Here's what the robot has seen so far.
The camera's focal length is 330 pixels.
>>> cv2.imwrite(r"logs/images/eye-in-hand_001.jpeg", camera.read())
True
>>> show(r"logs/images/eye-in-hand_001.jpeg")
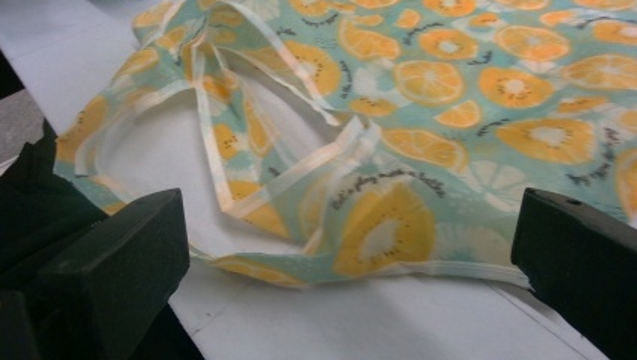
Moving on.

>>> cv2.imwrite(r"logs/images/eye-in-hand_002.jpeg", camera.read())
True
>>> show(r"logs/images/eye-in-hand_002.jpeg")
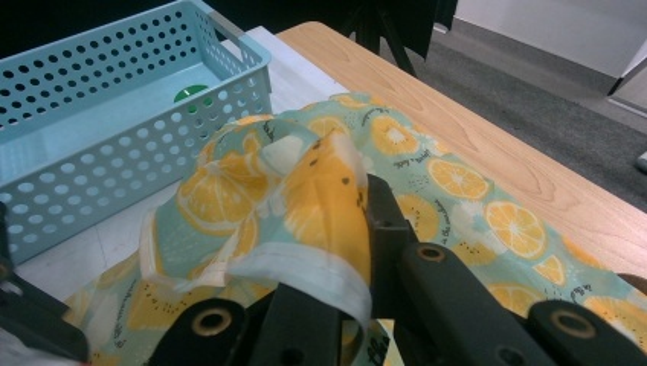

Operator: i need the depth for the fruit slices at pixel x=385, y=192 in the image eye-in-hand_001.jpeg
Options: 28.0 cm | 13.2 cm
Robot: 13.2 cm
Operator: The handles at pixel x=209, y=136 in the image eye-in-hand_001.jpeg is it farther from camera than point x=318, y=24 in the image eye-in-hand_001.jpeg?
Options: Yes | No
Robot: No
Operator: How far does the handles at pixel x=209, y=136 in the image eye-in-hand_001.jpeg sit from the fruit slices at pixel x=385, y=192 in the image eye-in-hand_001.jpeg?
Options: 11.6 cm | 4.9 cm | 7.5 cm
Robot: 11.6 cm
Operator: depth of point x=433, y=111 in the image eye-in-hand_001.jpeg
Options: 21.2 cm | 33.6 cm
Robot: 21.2 cm
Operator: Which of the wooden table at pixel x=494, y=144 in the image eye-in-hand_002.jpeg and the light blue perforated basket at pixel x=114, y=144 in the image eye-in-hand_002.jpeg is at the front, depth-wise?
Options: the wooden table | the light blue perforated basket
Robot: the light blue perforated basket
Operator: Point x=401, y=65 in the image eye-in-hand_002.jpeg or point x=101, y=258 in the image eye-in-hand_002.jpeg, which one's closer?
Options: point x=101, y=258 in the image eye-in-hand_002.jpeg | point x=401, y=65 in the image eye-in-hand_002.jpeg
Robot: point x=101, y=258 in the image eye-in-hand_002.jpeg
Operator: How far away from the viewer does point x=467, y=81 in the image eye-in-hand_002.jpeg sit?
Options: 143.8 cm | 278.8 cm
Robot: 143.8 cm
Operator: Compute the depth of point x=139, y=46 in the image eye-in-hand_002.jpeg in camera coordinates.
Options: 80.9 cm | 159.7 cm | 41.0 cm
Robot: 41.0 cm
